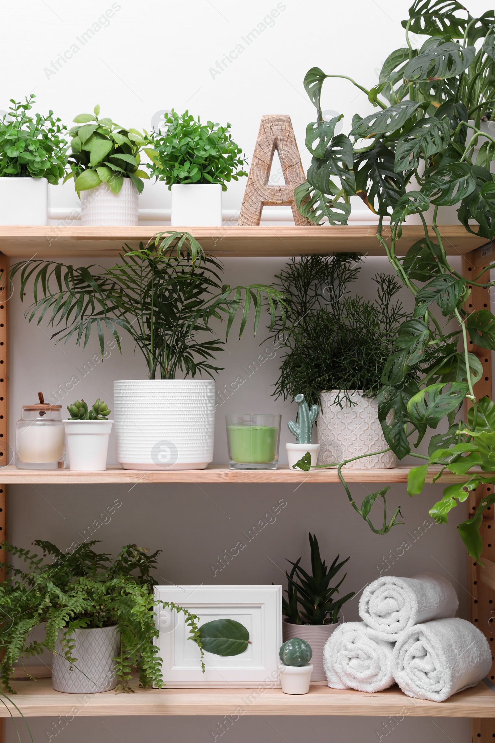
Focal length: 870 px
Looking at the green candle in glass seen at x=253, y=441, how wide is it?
~0.09 metres
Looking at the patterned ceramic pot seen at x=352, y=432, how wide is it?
~0.12 metres
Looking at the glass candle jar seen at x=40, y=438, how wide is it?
~0.08 metres
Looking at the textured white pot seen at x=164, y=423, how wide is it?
~0.16 metres
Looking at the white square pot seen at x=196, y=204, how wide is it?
~0.08 metres
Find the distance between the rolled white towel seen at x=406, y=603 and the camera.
~1.39 metres
